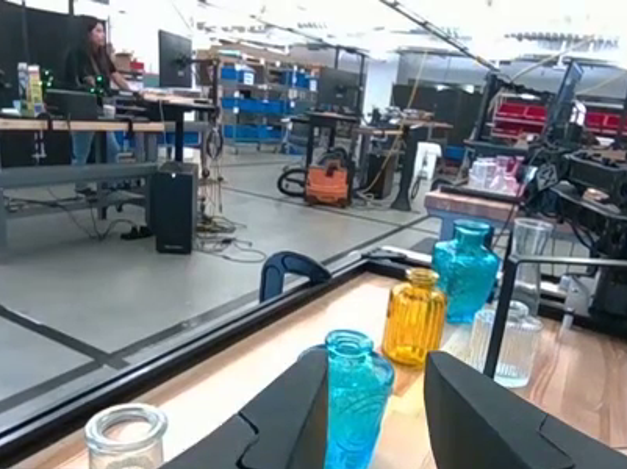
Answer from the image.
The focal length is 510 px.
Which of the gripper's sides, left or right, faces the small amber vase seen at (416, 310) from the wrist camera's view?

Right.

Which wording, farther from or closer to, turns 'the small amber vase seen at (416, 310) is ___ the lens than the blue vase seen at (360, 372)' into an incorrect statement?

Closer to.

